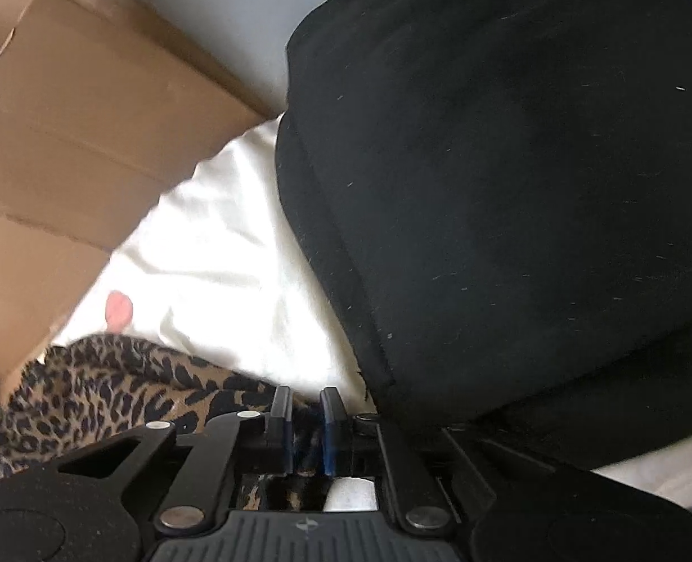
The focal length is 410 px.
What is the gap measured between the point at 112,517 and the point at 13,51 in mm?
290

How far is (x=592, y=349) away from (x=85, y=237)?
1.414 ft

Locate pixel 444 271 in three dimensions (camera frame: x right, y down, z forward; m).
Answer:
(0.033, -0.003, 0.135)

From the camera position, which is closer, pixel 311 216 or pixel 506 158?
pixel 506 158

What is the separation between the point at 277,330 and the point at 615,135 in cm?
16.6

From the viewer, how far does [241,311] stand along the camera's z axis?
219 millimetres

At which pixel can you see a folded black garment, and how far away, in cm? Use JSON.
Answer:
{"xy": [511, 168], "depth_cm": 13.0}

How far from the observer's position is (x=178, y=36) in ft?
0.791

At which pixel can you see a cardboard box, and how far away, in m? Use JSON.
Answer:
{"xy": [77, 157], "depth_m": 0.280}

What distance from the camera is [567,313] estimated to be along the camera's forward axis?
0.105m

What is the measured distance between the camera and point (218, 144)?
32.5 centimetres

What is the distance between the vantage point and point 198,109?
0.289 meters

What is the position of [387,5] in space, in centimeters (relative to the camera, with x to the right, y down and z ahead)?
(2.8, -16.0, 20.2)

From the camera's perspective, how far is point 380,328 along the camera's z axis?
15.1 centimetres

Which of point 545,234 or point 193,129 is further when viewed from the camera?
point 193,129

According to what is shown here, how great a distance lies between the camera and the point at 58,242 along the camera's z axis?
1.169 ft

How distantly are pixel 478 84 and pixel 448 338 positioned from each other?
10.2cm

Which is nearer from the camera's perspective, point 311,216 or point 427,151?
point 427,151

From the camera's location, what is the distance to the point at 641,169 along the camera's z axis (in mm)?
104
